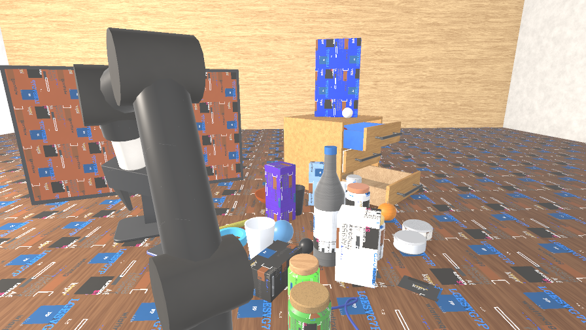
The z-distance from the camera to the box @ (280, 190) is 0.965 m.
Of the card @ (420, 288) and the ball @ (306, 245), the more distant from the viewpoint is the ball.
Of the surface at (172, 319) and the surface at (453, 318), the lower depth value goes to the surface at (172, 319).
The distance from the camera to the surface at (150, 239) is 0.905 m.
Relative to the camera, the surface at (305, 278) sits at a depth of 0.592 m.
In the real scene, the box @ (280, 190) and the ball @ (306, 245) are separated by 0.220 m, point to point.
